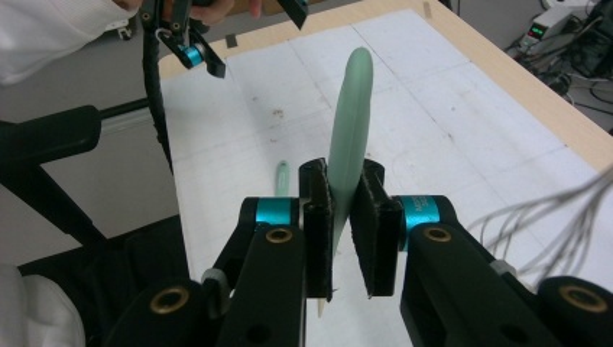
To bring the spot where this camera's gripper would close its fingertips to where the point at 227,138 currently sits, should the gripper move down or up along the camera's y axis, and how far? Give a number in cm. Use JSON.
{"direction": "up", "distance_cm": 5.8}

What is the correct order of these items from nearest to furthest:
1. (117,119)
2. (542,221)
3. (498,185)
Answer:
(542,221) < (498,185) < (117,119)

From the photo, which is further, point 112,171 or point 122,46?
point 122,46

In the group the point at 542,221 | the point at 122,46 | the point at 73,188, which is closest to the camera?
the point at 542,221

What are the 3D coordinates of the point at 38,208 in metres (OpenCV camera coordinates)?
(-0.482, 0.065, 0.560)

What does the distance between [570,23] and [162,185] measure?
194.3 cm

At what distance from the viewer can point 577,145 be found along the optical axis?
41.7 centimetres

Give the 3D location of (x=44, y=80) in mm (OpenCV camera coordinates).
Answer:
(-1374, -483, 1630)

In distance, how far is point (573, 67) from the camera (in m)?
1.38

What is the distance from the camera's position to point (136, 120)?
55.21 inches

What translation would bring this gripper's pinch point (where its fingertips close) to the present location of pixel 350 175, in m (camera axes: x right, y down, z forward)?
(0.004, -0.006, -0.021)

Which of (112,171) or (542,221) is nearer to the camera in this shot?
(542,221)

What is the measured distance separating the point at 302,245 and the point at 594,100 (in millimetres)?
1720

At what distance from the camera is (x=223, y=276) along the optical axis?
6.7 cm

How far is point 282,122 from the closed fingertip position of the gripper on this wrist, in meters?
0.37

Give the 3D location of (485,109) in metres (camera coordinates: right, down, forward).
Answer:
(0.262, -0.093, 0.460)

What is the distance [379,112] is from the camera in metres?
0.47

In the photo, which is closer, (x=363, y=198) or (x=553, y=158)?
(x=363, y=198)

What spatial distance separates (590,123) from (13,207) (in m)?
1.79

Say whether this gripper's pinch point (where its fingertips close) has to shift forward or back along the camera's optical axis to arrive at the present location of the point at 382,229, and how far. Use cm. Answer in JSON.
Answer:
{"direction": "back", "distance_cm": 3.3}

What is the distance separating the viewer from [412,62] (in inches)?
20.90

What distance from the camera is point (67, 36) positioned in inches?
12.99

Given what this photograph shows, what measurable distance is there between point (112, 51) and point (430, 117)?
1.90m

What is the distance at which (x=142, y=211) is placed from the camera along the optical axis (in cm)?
114.8

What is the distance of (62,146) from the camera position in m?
0.45

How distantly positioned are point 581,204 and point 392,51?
35.7 cm
